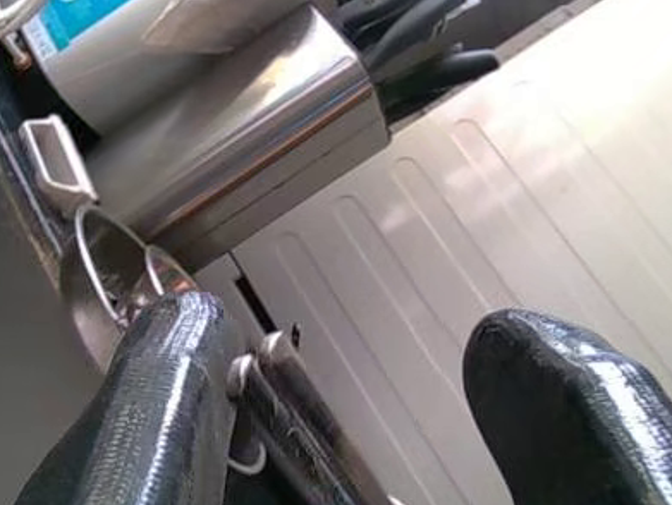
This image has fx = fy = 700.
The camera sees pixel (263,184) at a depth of 54.4 cm.
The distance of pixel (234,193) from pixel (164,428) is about 47.9 cm.
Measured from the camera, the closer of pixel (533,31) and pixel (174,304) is pixel (174,304).
